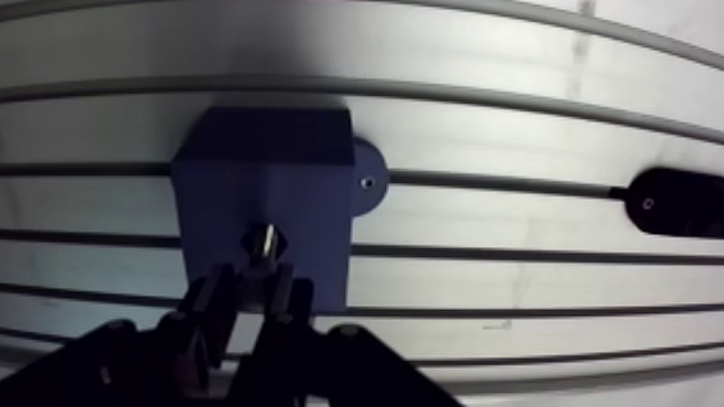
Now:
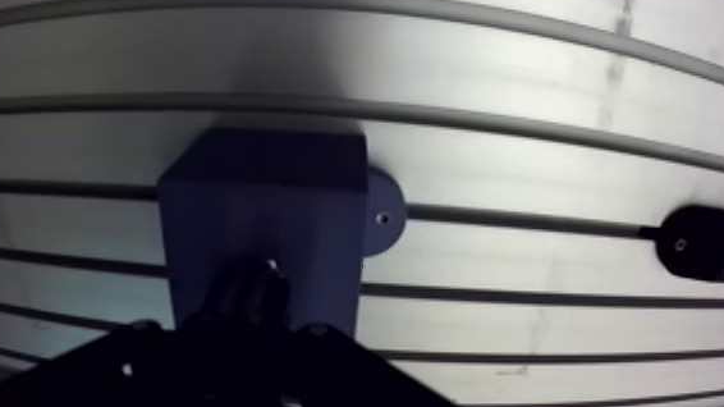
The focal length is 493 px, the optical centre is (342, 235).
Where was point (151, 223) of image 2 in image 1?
[163, 198]
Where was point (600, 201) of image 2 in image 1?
[571, 164]
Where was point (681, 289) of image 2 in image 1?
[652, 246]
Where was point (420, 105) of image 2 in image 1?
[405, 81]
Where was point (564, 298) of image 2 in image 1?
[542, 255]
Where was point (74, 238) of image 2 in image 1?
[86, 215]
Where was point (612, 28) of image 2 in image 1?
[577, 9]
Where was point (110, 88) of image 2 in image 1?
[121, 73]
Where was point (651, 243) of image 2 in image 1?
[621, 203]
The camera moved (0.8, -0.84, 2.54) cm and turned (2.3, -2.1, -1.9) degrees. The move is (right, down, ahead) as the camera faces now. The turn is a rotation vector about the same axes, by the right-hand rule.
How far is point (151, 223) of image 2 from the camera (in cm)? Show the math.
Match in image 1: (163, 198)
Lens distortion: too large to triangulate
Depth by eye ~ 25.3 cm
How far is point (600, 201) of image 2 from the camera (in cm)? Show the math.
Match in image 1: (571, 164)
Lens distortion: too large to triangulate
Depth by eye ~ 23.6 cm
